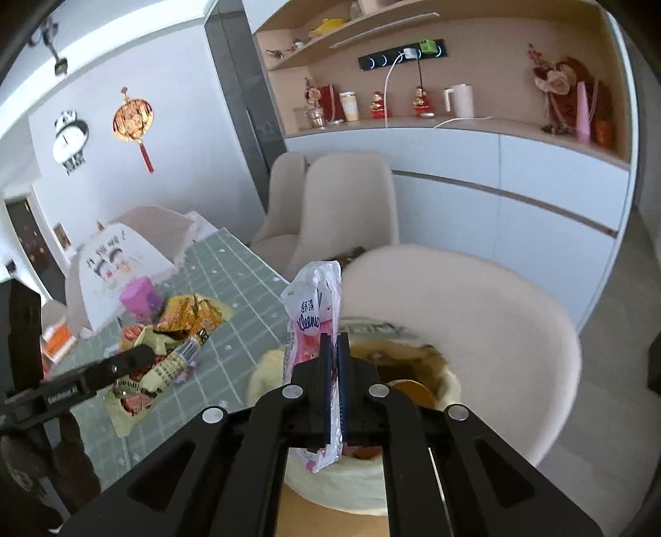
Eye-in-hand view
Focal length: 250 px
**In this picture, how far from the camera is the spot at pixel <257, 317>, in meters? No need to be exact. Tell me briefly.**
From where the picture was taken, the spot at pixel <257, 317> is about 0.44 meters away.

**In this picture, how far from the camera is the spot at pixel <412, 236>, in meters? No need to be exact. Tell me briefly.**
From where the picture was taken, the spot at pixel <412, 236> is about 1.05 meters away.

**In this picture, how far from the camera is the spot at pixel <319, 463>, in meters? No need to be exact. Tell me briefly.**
From where the picture was taken, the spot at pixel <319, 463> is about 0.11 meters away.

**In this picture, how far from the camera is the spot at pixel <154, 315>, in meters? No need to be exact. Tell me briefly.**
From where the picture was taken, the spot at pixel <154, 315> is about 0.52 meters away.

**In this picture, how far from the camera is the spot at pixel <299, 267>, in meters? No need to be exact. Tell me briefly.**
From where the picture was taken, the spot at pixel <299, 267> is about 1.12 meters away.

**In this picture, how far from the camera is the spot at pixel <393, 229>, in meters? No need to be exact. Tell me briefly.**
From where the picture was taken, the spot at pixel <393, 229> is about 0.85 meters away.

